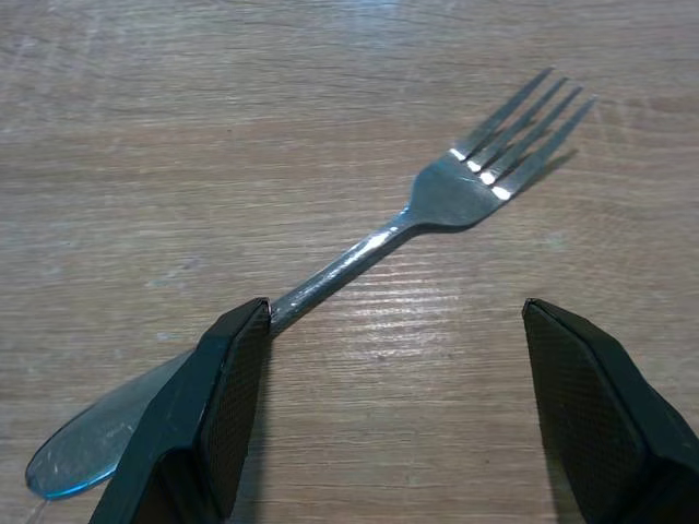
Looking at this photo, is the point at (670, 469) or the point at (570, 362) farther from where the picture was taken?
the point at (570, 362)
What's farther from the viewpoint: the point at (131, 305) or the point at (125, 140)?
the point at (125, 140)
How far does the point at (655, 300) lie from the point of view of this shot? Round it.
roughly 0.11 m
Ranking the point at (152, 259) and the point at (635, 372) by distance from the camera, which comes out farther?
the point at (152, 259)
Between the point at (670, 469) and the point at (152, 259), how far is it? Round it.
roughly 0.12 m
